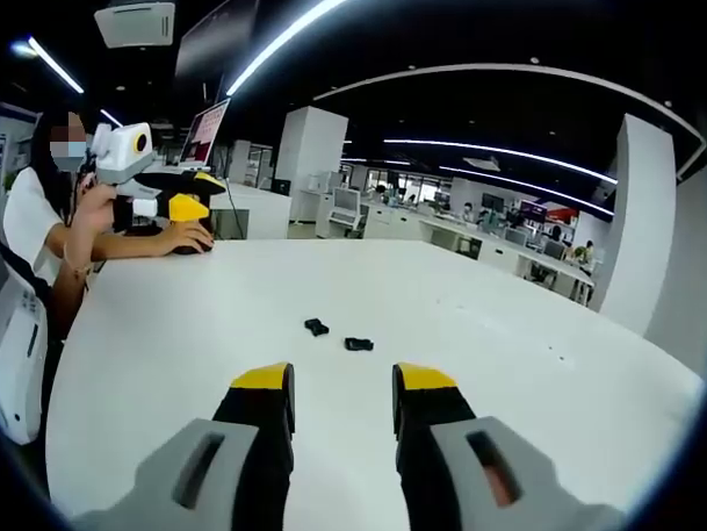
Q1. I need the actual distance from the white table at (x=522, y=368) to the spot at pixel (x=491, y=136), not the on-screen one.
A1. 470.5cm.

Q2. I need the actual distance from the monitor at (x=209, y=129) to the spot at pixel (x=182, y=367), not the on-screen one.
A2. 79.3cm.

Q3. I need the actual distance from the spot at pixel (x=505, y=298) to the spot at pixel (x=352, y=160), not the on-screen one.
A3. 567.1cm.

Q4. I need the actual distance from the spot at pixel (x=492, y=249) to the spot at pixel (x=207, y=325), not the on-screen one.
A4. 240.7cm.

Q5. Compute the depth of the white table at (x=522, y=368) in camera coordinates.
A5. 26.0cm.

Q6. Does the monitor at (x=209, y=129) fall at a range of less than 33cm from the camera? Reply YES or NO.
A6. NO.

